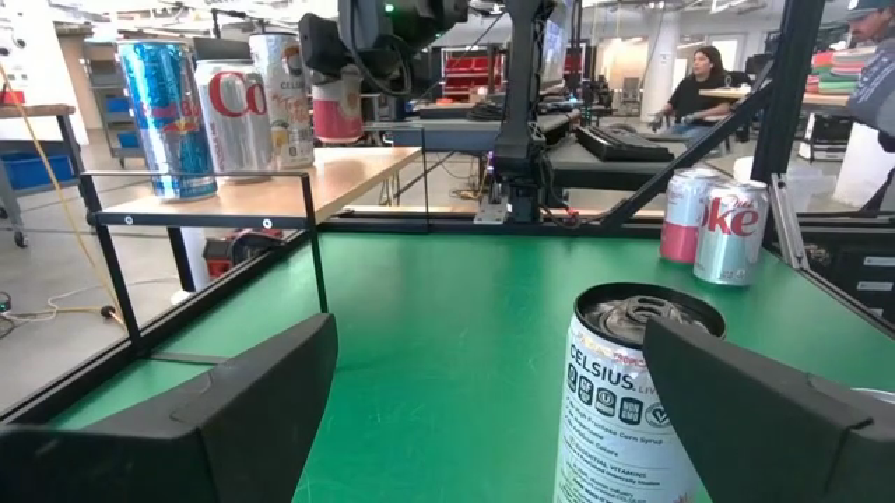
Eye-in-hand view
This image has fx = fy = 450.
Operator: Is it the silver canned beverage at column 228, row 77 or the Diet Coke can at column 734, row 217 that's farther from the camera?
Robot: the Diet Coke can
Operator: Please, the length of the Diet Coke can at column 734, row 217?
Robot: about 120 mm
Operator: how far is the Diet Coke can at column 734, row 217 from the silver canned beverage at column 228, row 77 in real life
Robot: about 564 mm
